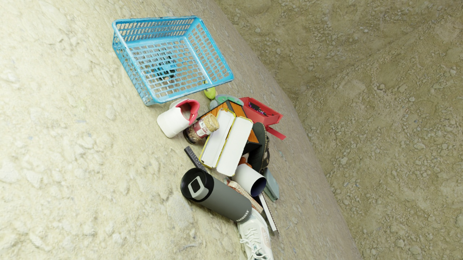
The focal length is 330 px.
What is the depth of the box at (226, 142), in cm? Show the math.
Opposite edges: (241, 116), (217, 172)
True span parallel to the image plane ≈ 19.7 cm
Apparent span = √((241 - 217)² + (172 - 116)²) = 61 px
Depth = focal length × true span / apparent span = 330 × 19.7 / 61 = 106.6 cm
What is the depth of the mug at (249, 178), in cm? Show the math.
Opposite edges: (235, 170), (263, 189)
True span parallel to the image plane ≈ 12.0 cm
Apparent span = √((263 - 235)² + (189 - 170)²) = 34 px
Depth = focal length × true span / apparent span = 330 × 12.0 / 34 = 116.5 cm
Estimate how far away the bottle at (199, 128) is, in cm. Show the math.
Opposite edges: (185, 138), (216, 118)
True span parallel to the image plane ≈ 11.6 cm
Apparent span = √((216 - 185)² + (138 - 118)²) = 37 px
Depth = focal length × true span / apparent span = 330 × 11.6 / 37 = 103.5 cm
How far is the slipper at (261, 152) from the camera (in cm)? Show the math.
Opposite edges: (263, 124), (255, 170)
True span parallel to the image plane ≈ 18.9 cm
Apparent span = √((263 - 255)² + (170 - 124)²) = 47 px
Depth = focal length × true span / apparent span = 330 × 18.9 / 47 = 132.7 cm
